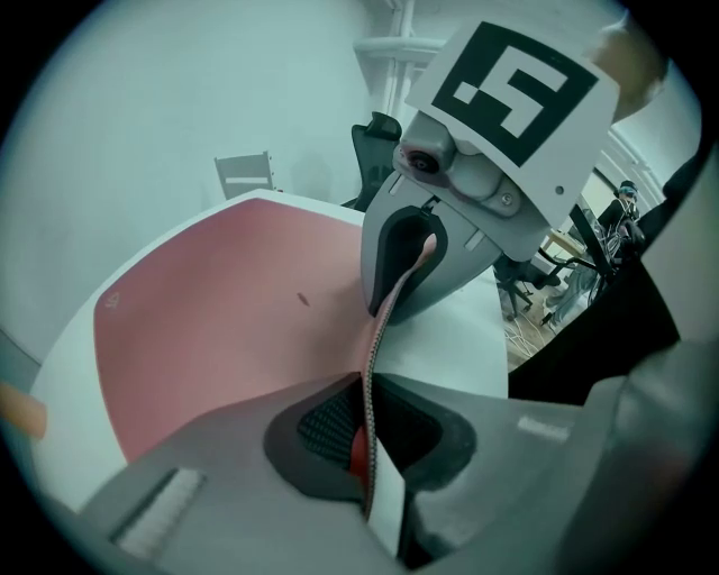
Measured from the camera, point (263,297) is 0.159 meters away.
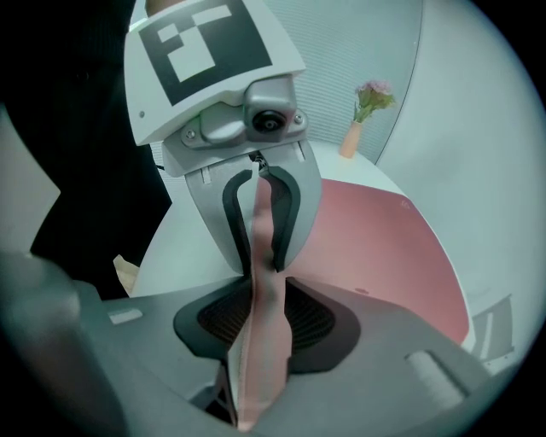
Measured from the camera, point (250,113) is 0.064 meters away.
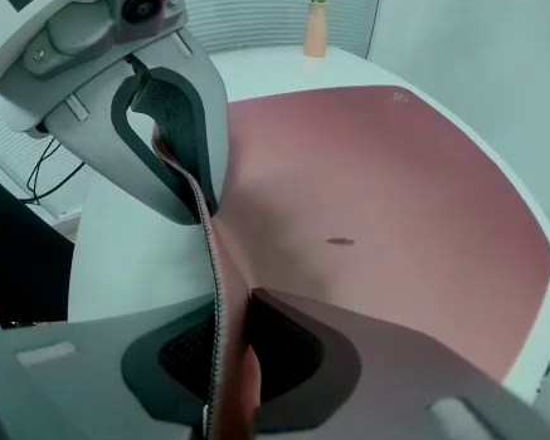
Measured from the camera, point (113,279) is 0.121 meters away.
